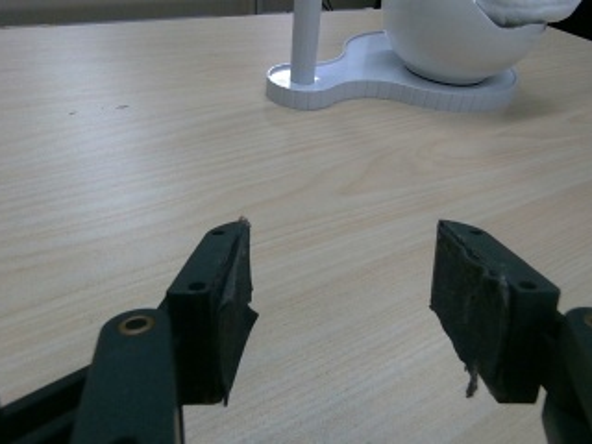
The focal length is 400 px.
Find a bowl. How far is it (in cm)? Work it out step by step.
Pixel: (454, 47)
Edges: (391, 42), (535, 42)
Size in pixels = 535 − 391 = 144 px
Real size ≈ 11.1 cm
Depth = focal length × real size / size in pixels = 400 × 11.1 / 144 = 30.8 cm
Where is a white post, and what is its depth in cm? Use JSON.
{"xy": [300, 56], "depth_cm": 30.3}
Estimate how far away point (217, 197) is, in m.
0.22
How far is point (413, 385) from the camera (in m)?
0.15
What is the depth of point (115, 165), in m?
0.23
